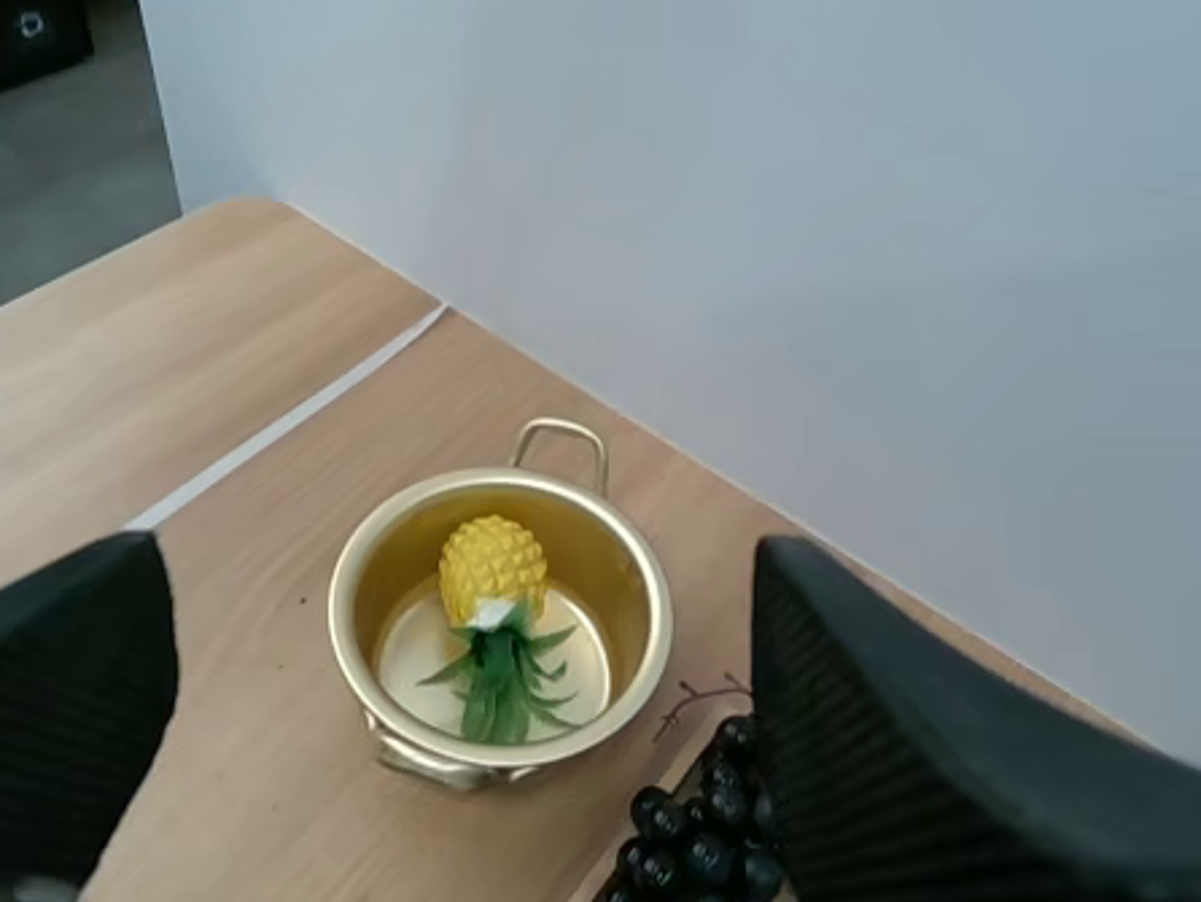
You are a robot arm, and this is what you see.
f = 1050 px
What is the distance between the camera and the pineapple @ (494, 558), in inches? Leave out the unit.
21.0
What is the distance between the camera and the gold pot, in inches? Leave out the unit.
21.9
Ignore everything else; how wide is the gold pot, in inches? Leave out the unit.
6.4
